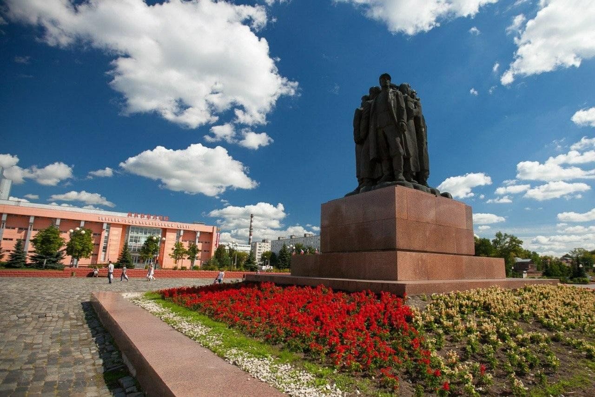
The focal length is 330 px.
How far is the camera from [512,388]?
3271 mm

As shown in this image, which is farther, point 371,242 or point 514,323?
point 371,242

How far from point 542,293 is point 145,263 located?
58418mm

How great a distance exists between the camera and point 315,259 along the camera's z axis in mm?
9609

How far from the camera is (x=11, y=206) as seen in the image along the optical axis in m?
53.0

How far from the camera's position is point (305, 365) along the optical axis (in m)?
3.83

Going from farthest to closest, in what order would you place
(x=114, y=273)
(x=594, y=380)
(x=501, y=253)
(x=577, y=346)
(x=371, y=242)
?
(x=501, y=253) > (x=114, y=273) > (x=371, y=242) > (x=577, y=346) > (x=594, y=380)

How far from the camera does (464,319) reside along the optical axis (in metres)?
5.18

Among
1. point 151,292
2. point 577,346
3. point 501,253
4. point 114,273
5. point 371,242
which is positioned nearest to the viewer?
point 577,346

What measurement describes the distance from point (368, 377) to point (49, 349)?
5.43 m

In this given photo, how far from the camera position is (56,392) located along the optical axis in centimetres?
395

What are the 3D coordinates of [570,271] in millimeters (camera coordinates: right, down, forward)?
(39248, 10422, 47656)

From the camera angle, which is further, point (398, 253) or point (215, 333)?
point (398, 253)

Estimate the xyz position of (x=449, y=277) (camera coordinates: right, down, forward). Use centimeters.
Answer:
(381, 198, 833)

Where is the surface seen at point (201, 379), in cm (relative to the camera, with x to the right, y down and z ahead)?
(-96, 182, 334)

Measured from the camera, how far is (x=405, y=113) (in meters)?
9.76

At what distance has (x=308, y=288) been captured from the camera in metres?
7.43

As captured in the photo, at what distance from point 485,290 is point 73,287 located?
17.5 metres

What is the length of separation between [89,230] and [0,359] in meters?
43.6

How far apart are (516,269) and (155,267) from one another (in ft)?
202

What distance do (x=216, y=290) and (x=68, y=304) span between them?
4987 millimetres

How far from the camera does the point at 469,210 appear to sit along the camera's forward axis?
10.4 meters

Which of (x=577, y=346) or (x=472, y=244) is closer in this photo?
(x=577, y=346)
